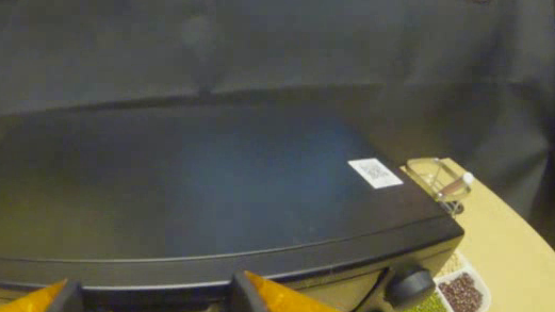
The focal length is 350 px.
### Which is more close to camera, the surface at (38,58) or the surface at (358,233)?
Going with the surface at (358,233).

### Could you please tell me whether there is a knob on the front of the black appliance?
Yes, there is.

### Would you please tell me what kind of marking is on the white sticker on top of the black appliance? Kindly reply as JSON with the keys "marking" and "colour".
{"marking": "square QR-style code", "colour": "dark on white"}

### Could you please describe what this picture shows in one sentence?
A black, oven-like appliance with a knob on its front stands on a pale yellow table against a dark cloth backdrop, with a white container of small beans or grains beside it and orange-and-black gripper fingers at the bottom edge.

